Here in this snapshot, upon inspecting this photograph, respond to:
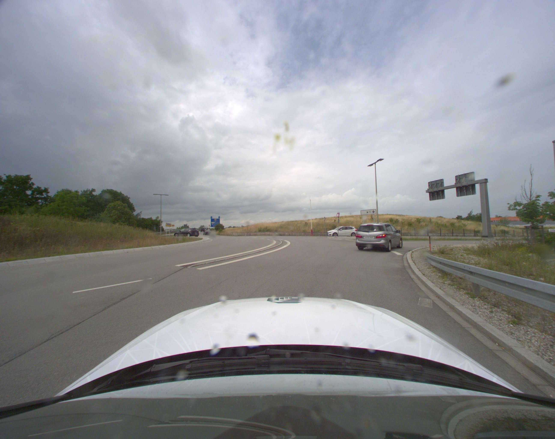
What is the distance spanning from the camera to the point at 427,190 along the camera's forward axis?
3283 cm

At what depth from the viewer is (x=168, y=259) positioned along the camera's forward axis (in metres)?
9.58

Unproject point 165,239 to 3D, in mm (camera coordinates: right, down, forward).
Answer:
(-12340, 2233, 22134)

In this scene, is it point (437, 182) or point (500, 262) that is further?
point (437, 182)

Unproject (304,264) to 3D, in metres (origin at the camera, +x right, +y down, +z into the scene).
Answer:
(0.87, 1.72, 7.87)

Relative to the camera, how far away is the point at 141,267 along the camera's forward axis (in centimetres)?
767

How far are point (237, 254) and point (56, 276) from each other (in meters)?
6.53

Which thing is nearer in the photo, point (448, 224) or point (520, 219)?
point (520, 219)

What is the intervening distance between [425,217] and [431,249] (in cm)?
5710

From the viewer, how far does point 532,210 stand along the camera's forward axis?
524 inches

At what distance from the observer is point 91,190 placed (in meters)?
53.6

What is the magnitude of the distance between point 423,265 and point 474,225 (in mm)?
65385

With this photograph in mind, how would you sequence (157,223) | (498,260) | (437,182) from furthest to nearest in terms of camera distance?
(157,223) → (437,182) → (498,260)

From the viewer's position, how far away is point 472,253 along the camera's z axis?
1113cm

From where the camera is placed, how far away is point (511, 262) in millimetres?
6775

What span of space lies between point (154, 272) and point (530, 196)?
22.1m

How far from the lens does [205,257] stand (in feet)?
33.2

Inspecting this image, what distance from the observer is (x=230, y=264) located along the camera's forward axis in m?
8.08

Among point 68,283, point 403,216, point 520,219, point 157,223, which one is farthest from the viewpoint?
point 157,223

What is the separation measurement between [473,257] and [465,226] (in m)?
53.5

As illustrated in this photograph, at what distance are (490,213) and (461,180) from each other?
568 cm

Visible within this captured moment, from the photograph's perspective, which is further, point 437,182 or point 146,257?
point 437,182

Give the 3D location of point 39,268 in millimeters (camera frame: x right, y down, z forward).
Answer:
(-9120, 1885, 7838)
